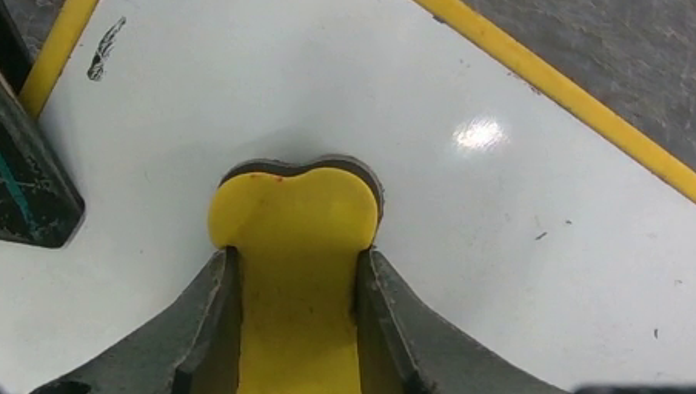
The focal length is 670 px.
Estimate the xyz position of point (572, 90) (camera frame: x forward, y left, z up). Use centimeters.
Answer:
(15.6, -5.1, 2.5)

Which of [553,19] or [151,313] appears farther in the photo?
[553,19]

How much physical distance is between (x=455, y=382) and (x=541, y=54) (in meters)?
0.318

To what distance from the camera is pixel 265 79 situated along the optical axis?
14.4 centimetres

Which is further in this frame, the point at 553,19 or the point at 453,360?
the point at 553,19

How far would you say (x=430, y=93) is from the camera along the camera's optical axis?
0.148 metres

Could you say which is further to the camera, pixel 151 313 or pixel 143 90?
pixel 151 313

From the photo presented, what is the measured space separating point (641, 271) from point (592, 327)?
0.063ft

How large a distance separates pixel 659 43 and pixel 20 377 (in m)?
0.388

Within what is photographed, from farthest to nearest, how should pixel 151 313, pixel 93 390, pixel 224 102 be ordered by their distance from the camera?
pixel 151 313, pixel 224 102, pixel 93 390

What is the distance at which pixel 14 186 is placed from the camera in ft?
0.452

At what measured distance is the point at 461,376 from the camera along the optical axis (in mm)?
80

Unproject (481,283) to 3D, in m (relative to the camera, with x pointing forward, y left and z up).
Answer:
(0.169, -0.033, -0.022)

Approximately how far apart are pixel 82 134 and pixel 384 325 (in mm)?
88

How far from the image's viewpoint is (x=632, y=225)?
17.1 cm

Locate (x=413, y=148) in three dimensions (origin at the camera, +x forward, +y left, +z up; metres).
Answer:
(0.153, -0.015, 0.011)

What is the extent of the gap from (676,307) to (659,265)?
0.014 m

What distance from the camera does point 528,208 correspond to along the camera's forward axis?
0.163 metres

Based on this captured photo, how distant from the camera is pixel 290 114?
5.82 inches

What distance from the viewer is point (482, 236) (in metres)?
0.164

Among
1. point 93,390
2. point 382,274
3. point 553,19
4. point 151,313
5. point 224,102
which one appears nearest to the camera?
point 93,390

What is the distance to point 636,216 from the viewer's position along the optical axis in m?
0.170

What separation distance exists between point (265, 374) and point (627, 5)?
34.8 cm
